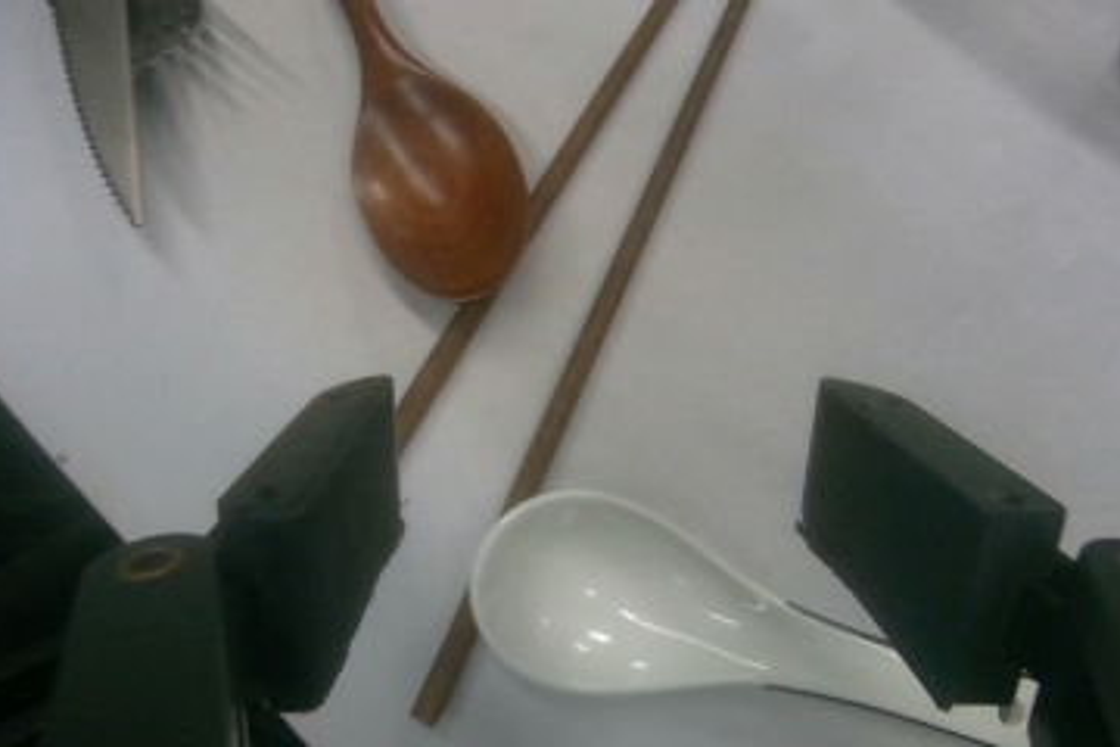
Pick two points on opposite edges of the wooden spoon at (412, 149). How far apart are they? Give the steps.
True size ~ 3.9 cm
Edge pixels: (351, 153), (510, 145)
Apparent size = sqrt((510 - 351)**2 + (153 - 145)**2) = 159 px
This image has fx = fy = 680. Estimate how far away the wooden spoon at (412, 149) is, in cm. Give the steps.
Depth = focal length * true size / apparent size = 680 * 3.9 / 159 = 16.7 cm
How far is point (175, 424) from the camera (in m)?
0.174
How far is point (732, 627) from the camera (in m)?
0.146
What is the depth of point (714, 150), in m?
0.176
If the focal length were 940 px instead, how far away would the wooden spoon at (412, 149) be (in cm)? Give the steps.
Depth = focal length * true size / apparent size = 940 * 3.9 / 159 = 23.1 cm
